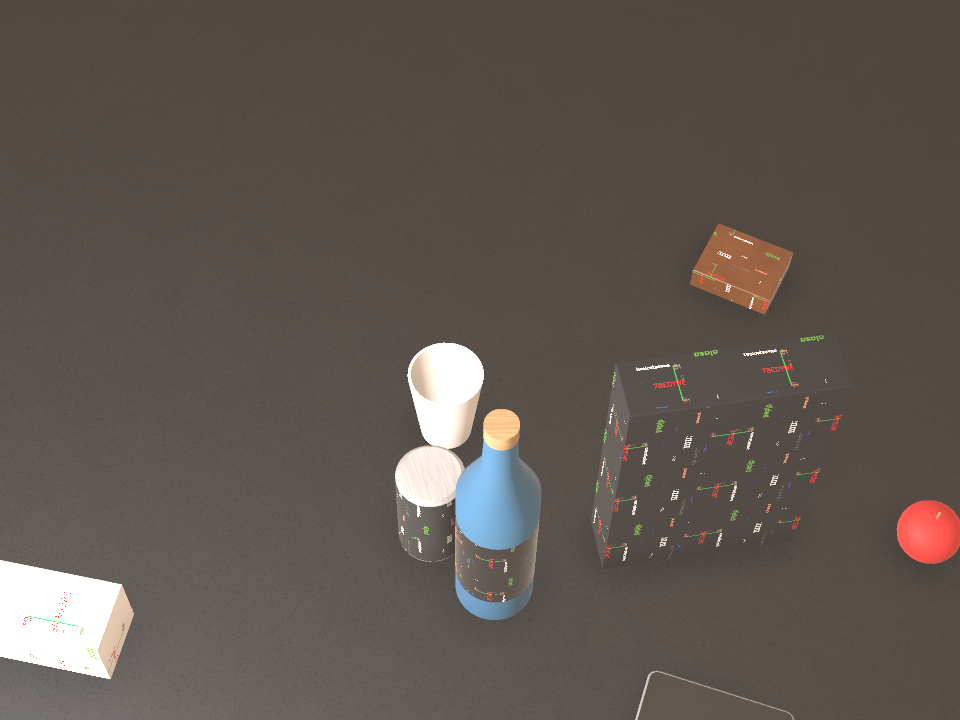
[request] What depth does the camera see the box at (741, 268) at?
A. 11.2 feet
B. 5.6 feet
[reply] B
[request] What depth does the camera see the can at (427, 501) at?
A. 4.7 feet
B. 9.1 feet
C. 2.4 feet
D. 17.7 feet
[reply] A
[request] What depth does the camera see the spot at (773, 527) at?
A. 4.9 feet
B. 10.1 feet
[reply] A
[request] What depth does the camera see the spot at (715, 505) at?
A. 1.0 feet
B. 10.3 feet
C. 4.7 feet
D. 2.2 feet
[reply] C
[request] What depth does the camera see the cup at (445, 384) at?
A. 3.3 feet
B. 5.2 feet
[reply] B
